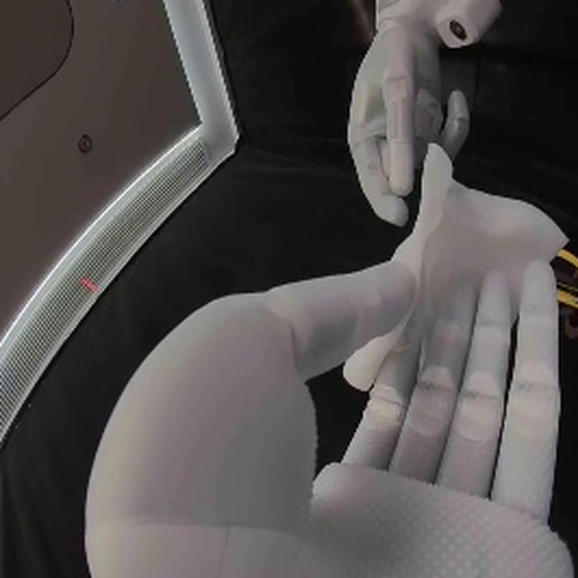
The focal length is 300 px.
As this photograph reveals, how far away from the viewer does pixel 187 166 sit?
146.7 cm

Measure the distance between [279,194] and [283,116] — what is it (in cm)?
43.6

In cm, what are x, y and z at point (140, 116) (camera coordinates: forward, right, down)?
(119.9, -68.7, -64.2)

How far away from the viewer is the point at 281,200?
121.2cm

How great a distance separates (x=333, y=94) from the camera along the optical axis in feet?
3.953

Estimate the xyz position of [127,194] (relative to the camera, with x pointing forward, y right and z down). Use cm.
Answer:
(125.5, -75.4, -36.3)

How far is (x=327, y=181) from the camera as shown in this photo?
1.199 metres

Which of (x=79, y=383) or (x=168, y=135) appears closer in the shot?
(x=79, y=383)

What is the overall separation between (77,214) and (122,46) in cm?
60.3

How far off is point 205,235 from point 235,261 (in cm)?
24.8

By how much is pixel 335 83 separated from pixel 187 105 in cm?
73.6

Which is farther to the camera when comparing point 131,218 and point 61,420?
point 131,218

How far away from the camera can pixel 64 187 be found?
101.2cm

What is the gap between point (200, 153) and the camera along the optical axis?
1.507m

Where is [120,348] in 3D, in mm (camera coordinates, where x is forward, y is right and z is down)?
(1004, -636, 165)

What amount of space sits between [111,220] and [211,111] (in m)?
0.688

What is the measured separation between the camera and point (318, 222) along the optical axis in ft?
3.496

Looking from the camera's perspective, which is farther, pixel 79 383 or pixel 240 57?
pixel 240 57

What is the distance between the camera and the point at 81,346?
108.2 centimetres

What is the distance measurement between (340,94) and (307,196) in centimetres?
41.0

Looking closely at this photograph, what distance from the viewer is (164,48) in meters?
1.177
